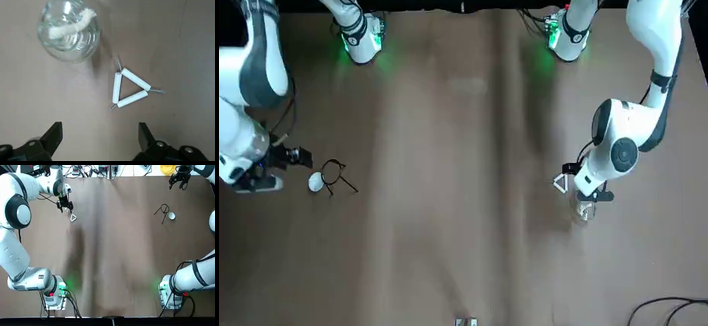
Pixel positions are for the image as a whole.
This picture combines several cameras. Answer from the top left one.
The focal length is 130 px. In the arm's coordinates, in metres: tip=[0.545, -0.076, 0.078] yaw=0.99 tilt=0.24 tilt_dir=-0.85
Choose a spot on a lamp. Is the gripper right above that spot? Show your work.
Lamp: pixel (68, 33)
Where the gripper would land: (107, 94)
Gap right in the image: about -0.027 m
Gap up in the image: about 0.103 m
Image right, in the arm's axes = (cos(yaw), sin(yaw)) = (cos(0.99), sin(0.99)) = (0.549, 0.836)
Image up, in the arm's axes = (-sin(yaw), cos(yaw)) = (-0.836, 0.549)
Move = gap right * image right + gap up * image up = -0.027 * (0.549, 0.836) + 0.103 * (-0.836, 0.549) = (-0.101, 0.034) m
New position = tip + move = (0.545, -0.076) + (-0.101, 0.034) = (0.444, -0.042) m
Length of the move = sqrt((-0.101)^2 + 0.034^2) = 0.107 m
Lined up (within 0.02 m)? 0.107 >= 0.02, so no
